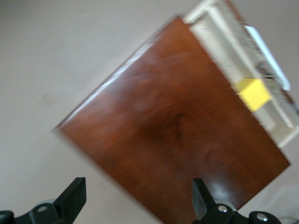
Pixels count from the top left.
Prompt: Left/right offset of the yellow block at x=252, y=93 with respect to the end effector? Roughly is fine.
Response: Right: 0.21 m.

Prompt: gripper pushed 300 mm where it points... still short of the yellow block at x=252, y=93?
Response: No.

